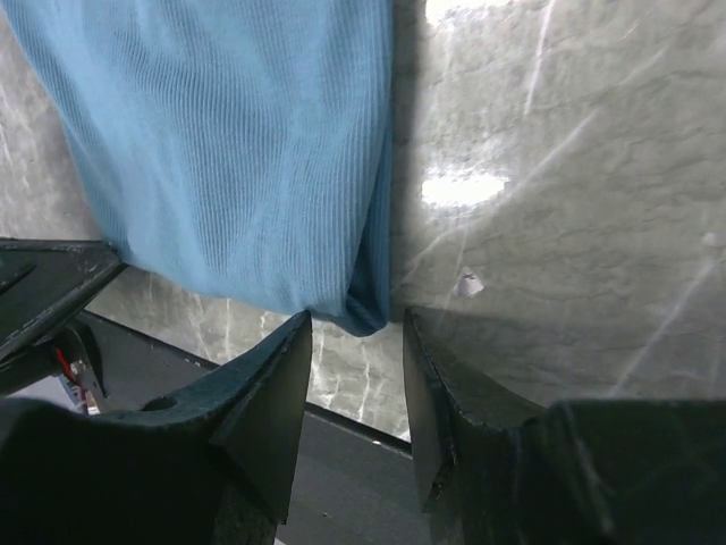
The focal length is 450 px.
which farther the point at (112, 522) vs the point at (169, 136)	The point at (169, 136).
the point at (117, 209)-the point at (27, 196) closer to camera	The point at (117, 209).
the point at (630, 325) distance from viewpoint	108 mm.
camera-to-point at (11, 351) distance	212 mm.
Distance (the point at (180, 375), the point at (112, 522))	258 mm.
